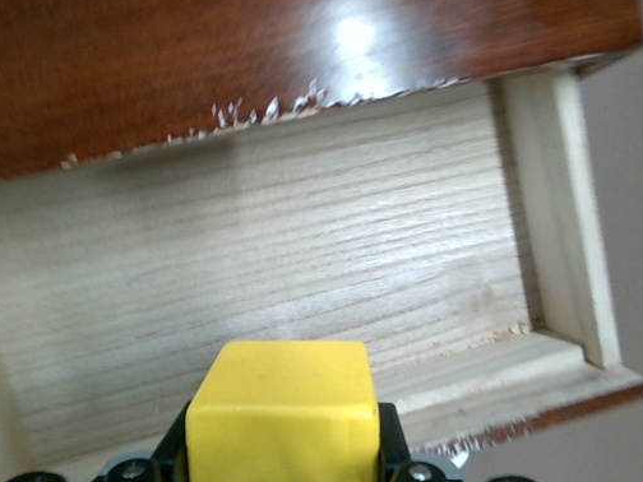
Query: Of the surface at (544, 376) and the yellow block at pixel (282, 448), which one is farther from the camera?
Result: The surface at (544, 376)
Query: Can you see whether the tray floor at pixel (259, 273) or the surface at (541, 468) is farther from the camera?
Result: The surface at (541, 468)
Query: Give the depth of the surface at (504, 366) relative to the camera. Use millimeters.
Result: 256 millimetres
